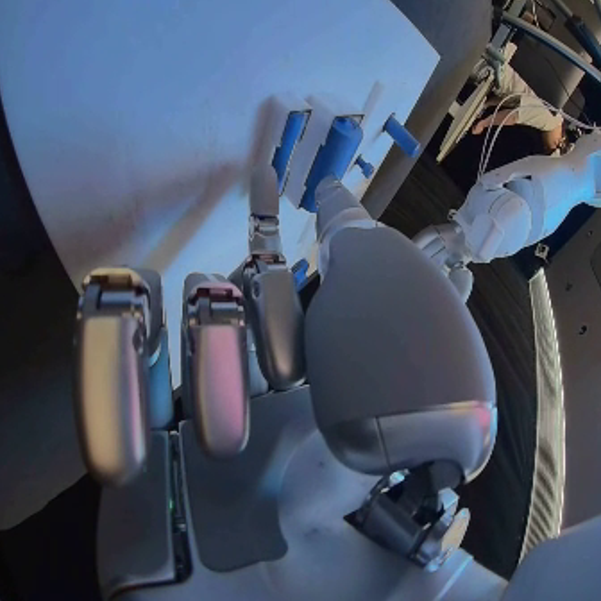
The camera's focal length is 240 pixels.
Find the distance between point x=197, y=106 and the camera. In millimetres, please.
78 mm
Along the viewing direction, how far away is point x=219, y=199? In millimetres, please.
130 mm
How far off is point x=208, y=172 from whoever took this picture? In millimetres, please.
109 mm
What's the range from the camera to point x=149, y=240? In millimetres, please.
108 mm
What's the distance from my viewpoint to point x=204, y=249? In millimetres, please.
154 mm
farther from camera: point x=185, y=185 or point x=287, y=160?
Point x=287, y=160
